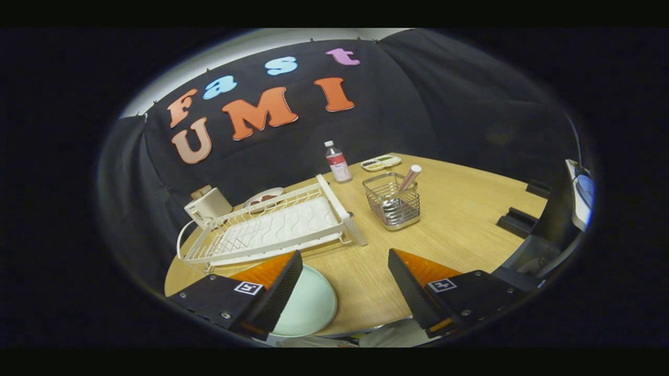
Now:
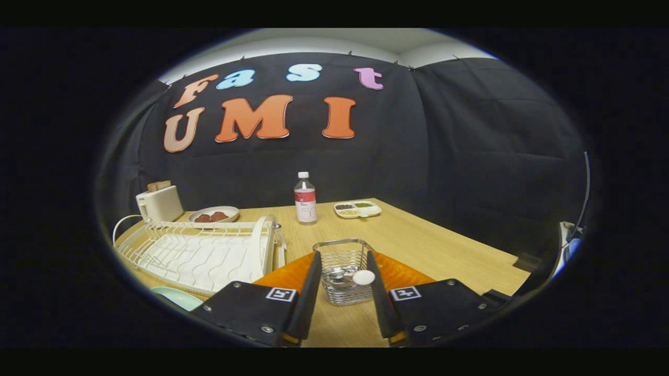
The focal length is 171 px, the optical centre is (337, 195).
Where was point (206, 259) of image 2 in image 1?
[275, 231]
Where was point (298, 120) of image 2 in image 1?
[300, 104]
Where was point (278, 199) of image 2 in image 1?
[312, 172]
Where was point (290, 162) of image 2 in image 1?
[309, 138]
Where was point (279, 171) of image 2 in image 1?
[303, 148]
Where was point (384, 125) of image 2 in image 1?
[378, 87]
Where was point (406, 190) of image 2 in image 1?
[417, 139]
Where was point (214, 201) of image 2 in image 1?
[257, 189]
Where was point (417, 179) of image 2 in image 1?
[423, 128]
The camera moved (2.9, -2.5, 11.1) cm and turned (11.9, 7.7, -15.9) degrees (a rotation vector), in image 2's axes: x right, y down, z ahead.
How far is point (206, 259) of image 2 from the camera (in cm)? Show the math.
Same point in image 1: (275, 231)
Lens distortion: too large to triangulate
Estimated depth ≈ 26.3 cm
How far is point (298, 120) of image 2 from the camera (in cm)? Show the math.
Same point in image 1: (300, 104)
Lens distortion: too large to triangulate
Estimated depth ≈ 68.0 cm
